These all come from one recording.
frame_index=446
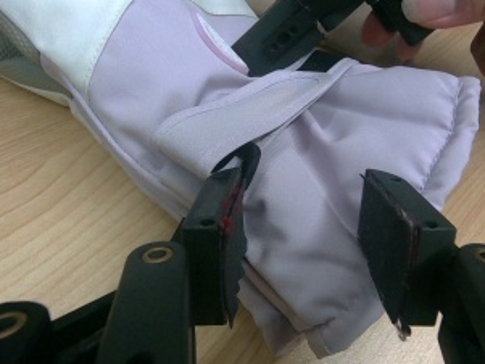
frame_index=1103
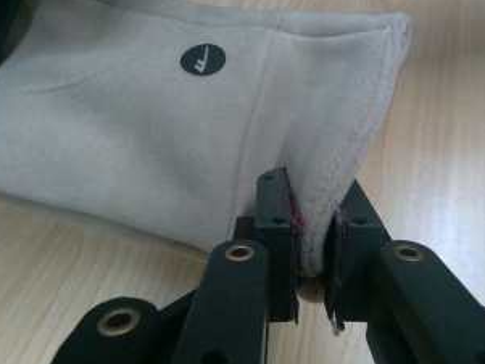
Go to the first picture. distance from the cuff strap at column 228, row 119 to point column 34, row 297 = 95 mm
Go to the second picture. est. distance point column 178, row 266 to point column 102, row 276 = 38 mm
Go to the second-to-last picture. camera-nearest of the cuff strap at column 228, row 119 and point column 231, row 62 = The cuff strap at column 228, row 119
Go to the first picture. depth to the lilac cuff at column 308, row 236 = 102 mm
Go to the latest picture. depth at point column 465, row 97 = 197 mm
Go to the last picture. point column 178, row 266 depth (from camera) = 172 mm
